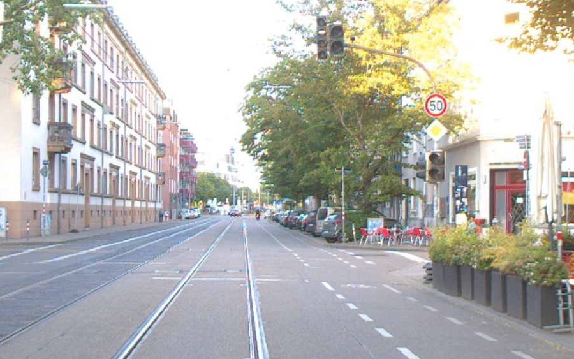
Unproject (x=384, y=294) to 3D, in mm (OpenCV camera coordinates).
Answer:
(1664, 1872, 17544)

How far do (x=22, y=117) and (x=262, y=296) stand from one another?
3429 cm

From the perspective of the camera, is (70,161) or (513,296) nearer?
(513,296)

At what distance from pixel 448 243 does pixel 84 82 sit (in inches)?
1900

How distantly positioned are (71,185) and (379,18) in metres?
21.4

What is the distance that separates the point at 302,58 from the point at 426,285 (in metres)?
29.6

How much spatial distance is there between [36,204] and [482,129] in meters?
21.8

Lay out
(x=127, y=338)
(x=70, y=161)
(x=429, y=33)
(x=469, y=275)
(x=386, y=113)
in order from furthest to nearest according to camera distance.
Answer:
(x=70, y=161), (x=386, y=113), (x=429, y=33), (x=469, y=275), (x=127, y=338)

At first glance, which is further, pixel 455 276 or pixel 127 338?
pixel 455 276

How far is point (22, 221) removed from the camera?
4822 cm

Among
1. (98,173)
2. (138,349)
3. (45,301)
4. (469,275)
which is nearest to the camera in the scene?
(138,349)

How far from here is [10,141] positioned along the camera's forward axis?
48300 mm

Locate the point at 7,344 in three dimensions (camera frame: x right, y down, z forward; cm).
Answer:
(-287, 162, 1052)

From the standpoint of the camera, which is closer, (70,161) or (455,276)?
(455,276)

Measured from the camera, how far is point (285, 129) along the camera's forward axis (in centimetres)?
6994

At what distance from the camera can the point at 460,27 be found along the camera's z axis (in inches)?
2047

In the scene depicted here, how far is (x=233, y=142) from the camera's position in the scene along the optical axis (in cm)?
6958

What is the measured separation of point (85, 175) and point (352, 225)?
24.3 m

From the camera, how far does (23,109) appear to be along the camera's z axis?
48382 mm

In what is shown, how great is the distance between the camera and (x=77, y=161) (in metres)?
64.1

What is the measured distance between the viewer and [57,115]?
2159 inches

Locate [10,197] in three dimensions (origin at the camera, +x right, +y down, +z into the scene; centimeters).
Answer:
(-1301, 81, 4821)

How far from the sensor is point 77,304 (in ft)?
49.1
